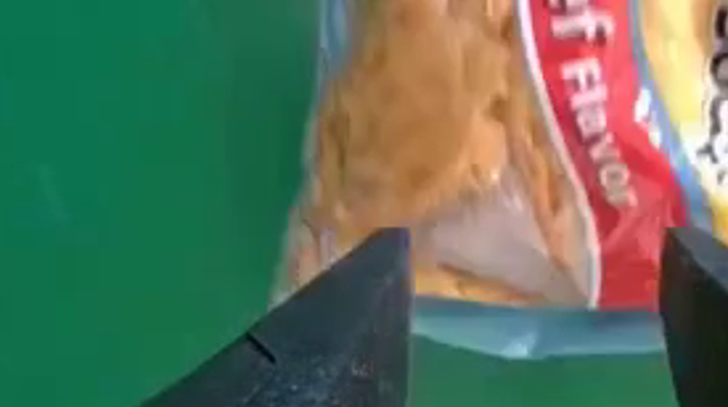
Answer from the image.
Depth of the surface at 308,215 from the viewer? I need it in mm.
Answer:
approximately 142 mm
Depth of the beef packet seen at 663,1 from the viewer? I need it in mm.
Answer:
approximately 117 mm
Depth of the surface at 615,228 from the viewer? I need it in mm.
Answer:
approximately 125 mm
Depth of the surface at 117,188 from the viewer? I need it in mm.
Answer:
approximately 185 mm
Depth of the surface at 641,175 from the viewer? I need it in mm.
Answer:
approximately 123 mm
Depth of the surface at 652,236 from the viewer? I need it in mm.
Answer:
approximately 125 mm
